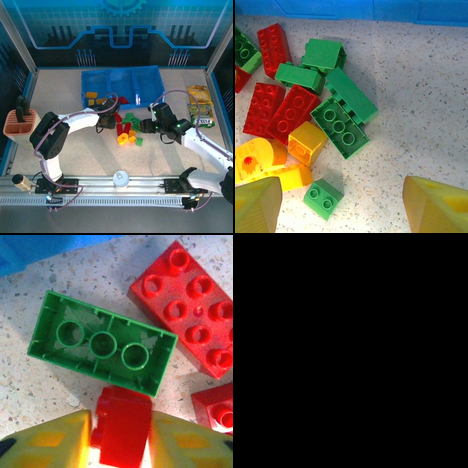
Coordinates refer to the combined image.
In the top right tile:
To bring the fingertips to the blue tray at 328,4, the gripper must move 14 millimeters left, 83 millimeters up and 173 millimeters forward.
Along the camera's viewing axis, the loose bricks at 303,106 is 221 millimeters out.
The left/right displacement of the loose bricks at 303,106 relative to the tool tip is 41 millimeters left.
